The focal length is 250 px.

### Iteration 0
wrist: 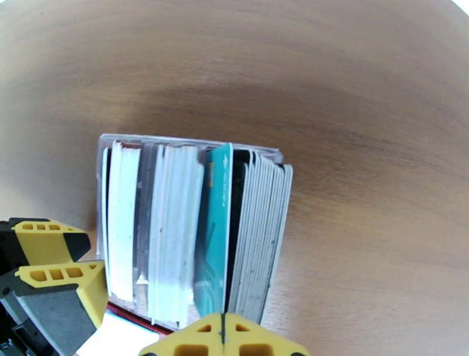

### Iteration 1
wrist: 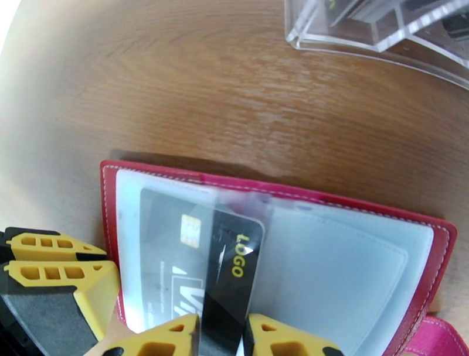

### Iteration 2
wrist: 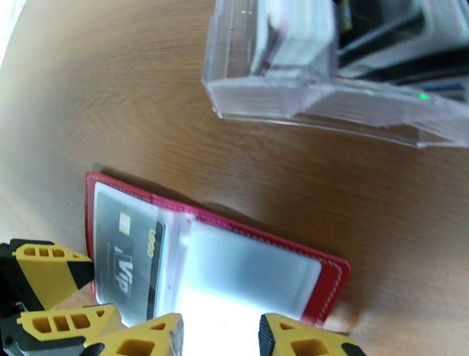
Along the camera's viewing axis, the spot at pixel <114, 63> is 12.7cm out.
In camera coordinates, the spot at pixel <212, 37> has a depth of 10.3cm.
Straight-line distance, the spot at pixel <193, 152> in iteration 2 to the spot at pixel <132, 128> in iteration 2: 4.3cm.
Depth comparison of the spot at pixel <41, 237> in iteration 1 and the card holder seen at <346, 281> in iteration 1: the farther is the spot at pixel <41, 237> in iteration 1.
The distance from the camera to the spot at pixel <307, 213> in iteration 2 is 10.1cm.
